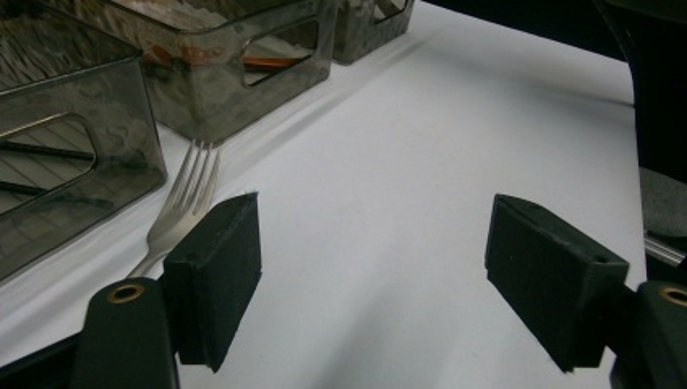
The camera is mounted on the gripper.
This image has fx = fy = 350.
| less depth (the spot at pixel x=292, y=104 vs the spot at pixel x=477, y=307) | the spot at pixel x=477, y=307 |
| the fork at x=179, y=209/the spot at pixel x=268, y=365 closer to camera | the spot at pixel x=268, y=365 |
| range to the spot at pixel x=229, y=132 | 0.238 m |
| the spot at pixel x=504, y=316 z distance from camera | 0.177 m |
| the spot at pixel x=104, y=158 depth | 0.164 m |
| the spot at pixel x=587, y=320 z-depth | 0.069 m |
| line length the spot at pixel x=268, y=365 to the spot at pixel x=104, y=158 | 0.121 m |
